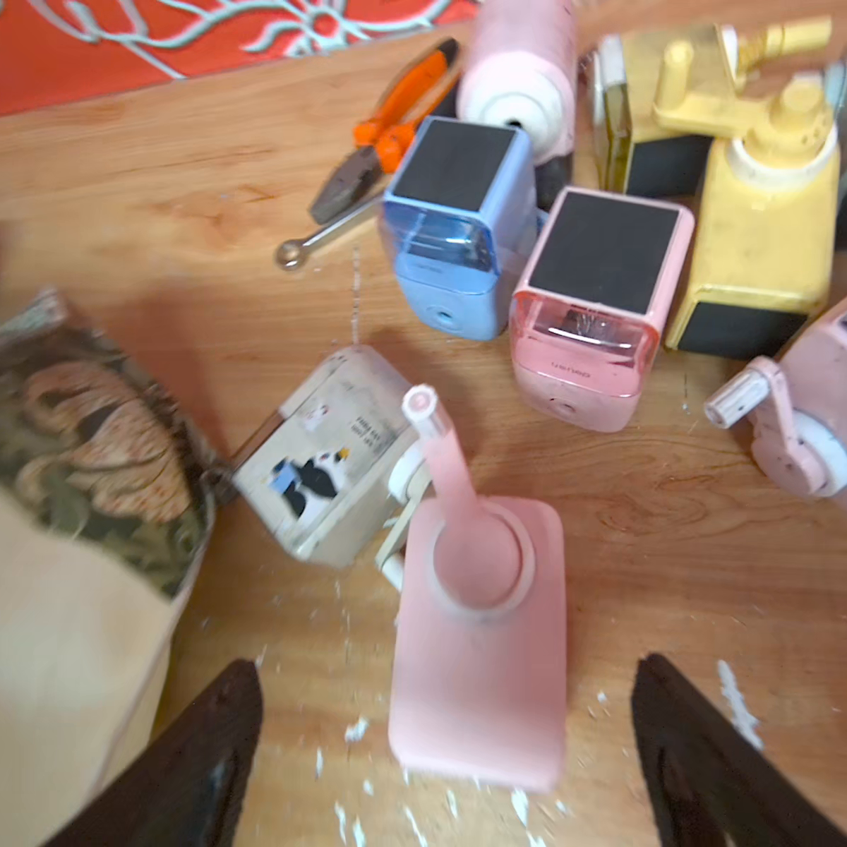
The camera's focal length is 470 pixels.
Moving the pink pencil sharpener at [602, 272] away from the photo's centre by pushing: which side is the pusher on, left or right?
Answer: left
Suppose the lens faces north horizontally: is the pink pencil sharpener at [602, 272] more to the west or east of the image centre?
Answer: east
